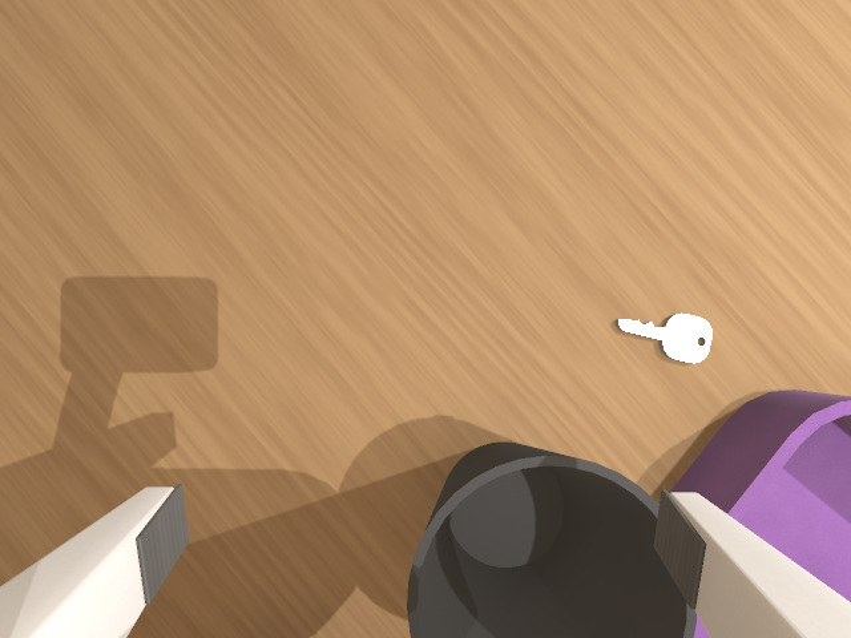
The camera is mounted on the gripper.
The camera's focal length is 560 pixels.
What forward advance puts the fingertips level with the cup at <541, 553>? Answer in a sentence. Only counting the approach direction, the cup at <541, 553> is forward of the fingertip plane by 4.4 in.
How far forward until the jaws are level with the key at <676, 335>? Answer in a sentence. The remaining forward travel before the fingers are even with the key at <676, 335> is 5.6 in.
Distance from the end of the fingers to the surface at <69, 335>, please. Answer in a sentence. Measured from the fingertips, the surface at <69, 335> is 8.8 in away.
